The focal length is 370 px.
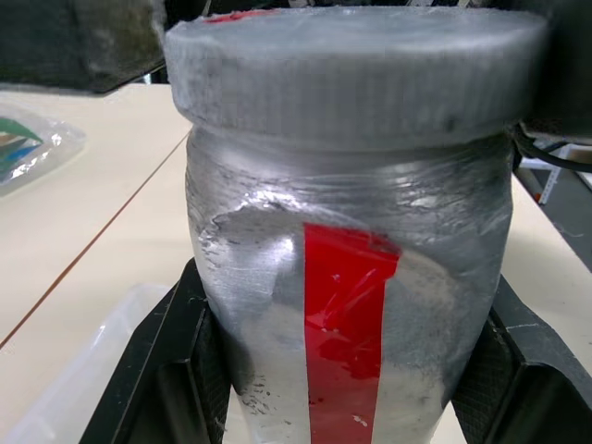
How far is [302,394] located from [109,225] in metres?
0.286

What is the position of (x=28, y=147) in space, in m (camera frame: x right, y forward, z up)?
(-0.252, 0.339, 0.071)

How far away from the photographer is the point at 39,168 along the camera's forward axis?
1.163 feet

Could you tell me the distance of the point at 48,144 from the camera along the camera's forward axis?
14.32 inches

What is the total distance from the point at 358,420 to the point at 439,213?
4.1cm

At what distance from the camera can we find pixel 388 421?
66 mm

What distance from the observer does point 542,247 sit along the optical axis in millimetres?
285

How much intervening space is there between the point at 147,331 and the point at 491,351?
0.059 m

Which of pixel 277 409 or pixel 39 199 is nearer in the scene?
pixel 277 409

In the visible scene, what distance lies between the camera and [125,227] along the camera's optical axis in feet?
0.979

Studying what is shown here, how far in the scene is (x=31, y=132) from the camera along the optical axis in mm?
345

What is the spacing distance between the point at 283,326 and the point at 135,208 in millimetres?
300

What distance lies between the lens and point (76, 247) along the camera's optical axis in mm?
275

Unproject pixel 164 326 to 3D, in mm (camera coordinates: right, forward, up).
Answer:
(-23, 64, -18)

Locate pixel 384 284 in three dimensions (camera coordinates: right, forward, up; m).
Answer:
(0.013, 0.053, -0.009)

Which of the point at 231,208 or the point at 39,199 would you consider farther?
the point at 39,199

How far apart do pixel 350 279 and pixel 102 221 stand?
0.995 feet

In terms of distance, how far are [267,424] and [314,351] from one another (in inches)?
1.03

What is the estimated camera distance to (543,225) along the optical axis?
1.017ft

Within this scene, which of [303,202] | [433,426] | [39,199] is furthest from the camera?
[39,199]

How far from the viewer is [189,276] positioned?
73mm

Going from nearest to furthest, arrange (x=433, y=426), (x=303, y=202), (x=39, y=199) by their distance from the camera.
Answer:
(x=303, y=202) < (x=433, y=426) < (x=39, y=199)
